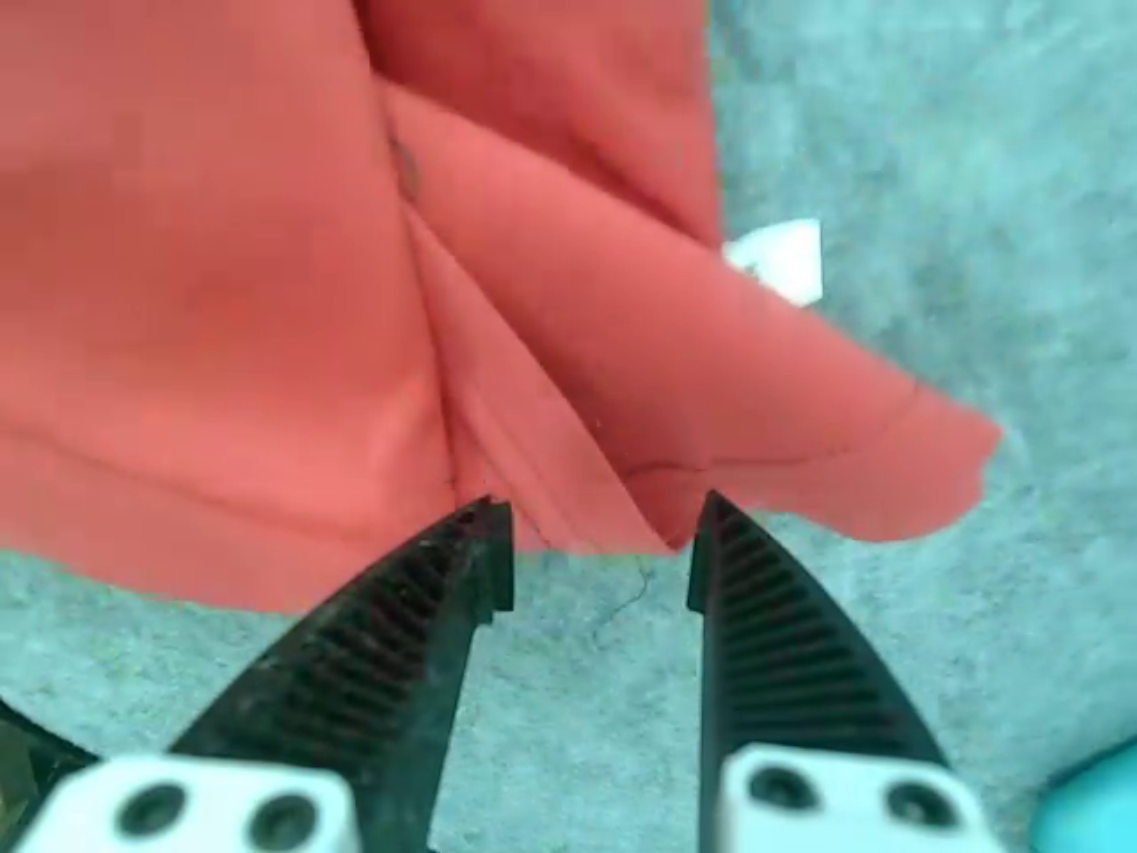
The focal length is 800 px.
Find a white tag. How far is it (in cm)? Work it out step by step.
Pixel: (779, 253)
Opposite edges: (733, 266), (822, 261)
Span in pixels = √((822 - 733)² + (266 - 261)²) = 89 px
Actual span ≈ 1.5 cm
Depth = focal length × actual span / span in pixels = 800 × 1.5 / 89 = 13.5 cm
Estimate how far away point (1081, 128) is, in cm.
12.3
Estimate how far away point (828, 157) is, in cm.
12.8
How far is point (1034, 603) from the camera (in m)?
0.182
